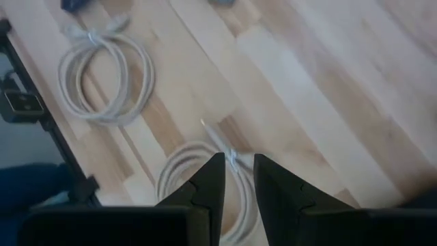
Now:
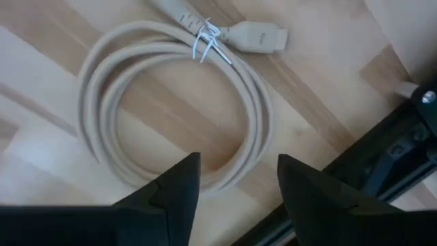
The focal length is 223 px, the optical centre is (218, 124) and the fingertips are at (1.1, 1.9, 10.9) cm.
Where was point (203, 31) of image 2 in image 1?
[228, 155]
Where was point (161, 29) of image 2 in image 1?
[208, 148]
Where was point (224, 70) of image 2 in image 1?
[235, 179]
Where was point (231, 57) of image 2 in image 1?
[238, 169]
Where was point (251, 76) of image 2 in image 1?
[248, 181]
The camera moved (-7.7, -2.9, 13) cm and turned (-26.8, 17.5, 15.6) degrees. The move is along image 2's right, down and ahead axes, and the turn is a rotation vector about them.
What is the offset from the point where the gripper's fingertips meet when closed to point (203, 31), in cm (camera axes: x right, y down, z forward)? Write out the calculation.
In image 1: (228, 155)
Lens distortion: small
With the camera's turn undone = (228, 155) rotated by (26.8, -17.5, -15.6) degrees = (150, 53)
Parallax in x = 150 - 203 = -53 px
Pixels from centre = 150 - 218 = -68 px
Depth = (focal length * move right - pixels from centre * move ahead) / parallax = (223 * (-7.7) - (-68) * 13) / (-53) = (-1717.1 - (-884)) / (-53) = -833.1 / (-53) = 15.7 cm
Right of the camera = (x - centre x) * depth / focal length = (203 - 218) * 15.7 / 223 = -1.1 cm
Down from the camera = (y - centre y) * depth / focal length = (31 - 124) * 15.7 / 223 = -6.5 cm
From the fingertips = (right, down, depth) - fingertips = (-1.1, -6.5, 15.7) - (1.1, 1.9, 10.9) = (-2.2, -8.4, 4.8) cm
Between the fingers? no
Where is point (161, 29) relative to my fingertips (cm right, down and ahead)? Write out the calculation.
In image 1: (208, 148)
Lens distortion: small
With the camera's turn undone = (208, 148) rotated by (26.8, -17.5, -15.6) degrees = (126, 51)
Parallax in x = 126 - 161 = -35 px
Pixels from centre = 126 - 218 = -92 px
Depth = (focal length * move right - pixels from centre * move ahead) / parallax = (223 * (-7.7) - (-92) * 13) / (-35) = (-1717.1 - (-1196)) / (-35) = -521.1 / (-35) = 14.9 cm
Right of the camera = (x - centre x) * depth / focal length = (161 - 218) * 14.9 / 223 = -3.8 cm
Down from the camera = (y - centre y) * depth / focal length = (29 - 124) * 14.9 / 223 = -6.3 cm
From the fingertips = (right, down, depth) - fingertips = (-3.8, -6.3, 14.9) - (1.1, 1.9, 10.9) = (-4.9, -8.2, 4.0) cm
Between the fingers? no
